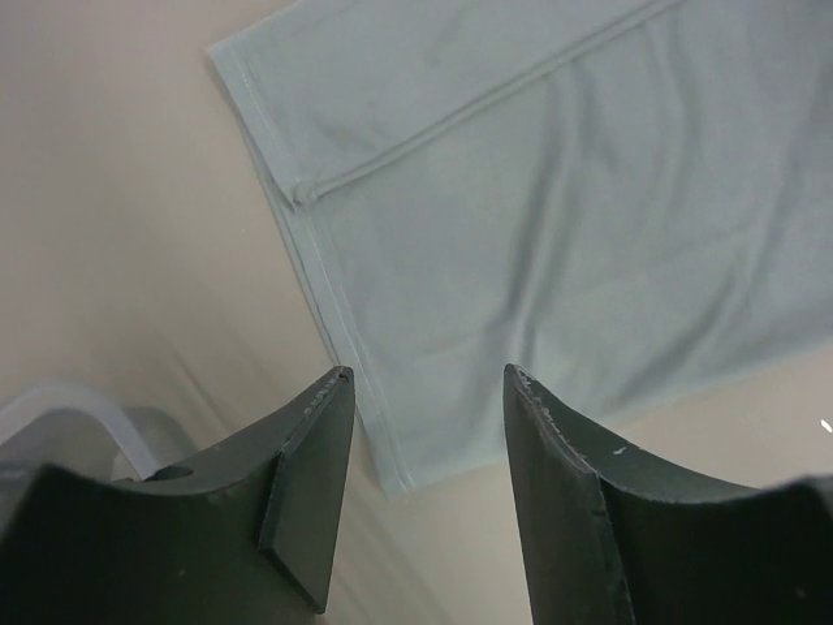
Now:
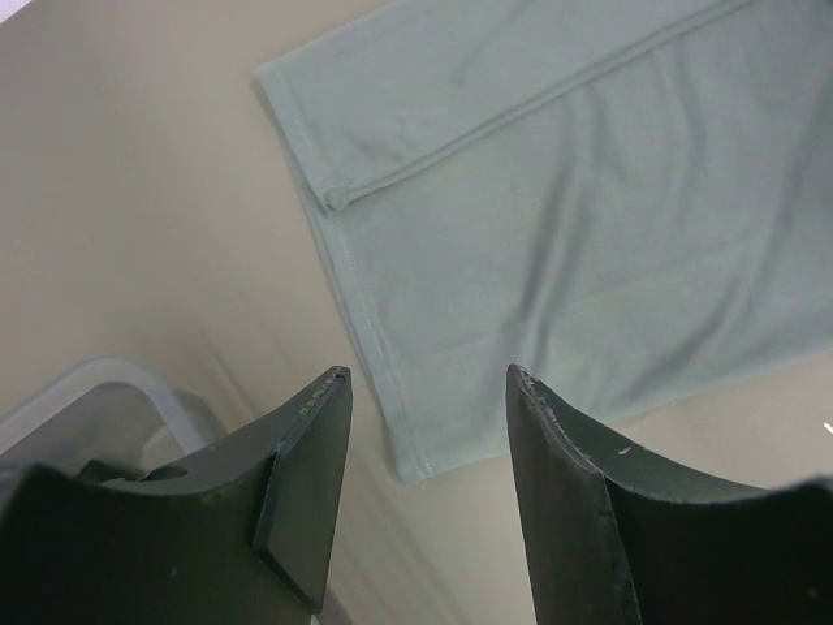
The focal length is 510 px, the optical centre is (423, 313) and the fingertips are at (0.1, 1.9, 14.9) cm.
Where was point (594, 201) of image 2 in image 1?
[582, 190]
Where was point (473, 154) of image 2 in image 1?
[451, 140]
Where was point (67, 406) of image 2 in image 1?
[10, 439]
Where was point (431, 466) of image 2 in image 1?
[414, 479]
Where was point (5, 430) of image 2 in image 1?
out of view
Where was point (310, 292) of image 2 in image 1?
[279, 295]
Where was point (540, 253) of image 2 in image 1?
[526, 248]
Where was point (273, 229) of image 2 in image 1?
[236, 228]
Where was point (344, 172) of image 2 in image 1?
[311, 163]
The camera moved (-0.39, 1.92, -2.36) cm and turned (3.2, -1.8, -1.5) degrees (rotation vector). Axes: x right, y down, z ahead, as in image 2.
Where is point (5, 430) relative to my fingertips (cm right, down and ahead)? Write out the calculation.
In image 1: out of view, so can't triangulate
Estimated depth ≈ 27.7 cm
Right of the camera ≈ -23.0 cm
Down from the camera ≈ 6.4 cm
Offset = (right, down, depth) - fingertips = (-23.0, 6.4, 27.7) - (0.1, 1.9, 14.9) = (-23.1, 4.5, 12.8) cm
Between the fingers? no
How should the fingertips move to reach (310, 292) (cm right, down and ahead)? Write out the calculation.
In image 1: (279, 295)
Lens distortion: small
Corrected for the turn = (279, 295) rotated by (-3.2, 1.8, 1.5) degrees = (296, 320)
Disparity in y = 320 - 292 = 28 px
Pixels from centre = 320 - 313 = 7 px
Depth = (focal length × move down - pixels from centre × move ahead) / disparity = (510 × 1.92 - 7 × (-2.36)) / 28 = (979.2 - (-16.52)) / 28 = 995.72 / 28 = 35.6 cm
Right of the camera = (x - centre x) × depth / focal length = (310 - 423) × 35.6 / 510 = -7.9 cm
Down from the camera = (y - centre y) × depth / focal length = (292 - 313) × 35.6 / 510 = -1.5 cm
Offset = (right, down, depth) - fingertips = (-7.9, -1.5, 35.6) - (0.1, 1.9, 14.9) = (-8.0, -3.4, 20.7) cm
Between the fingers? no
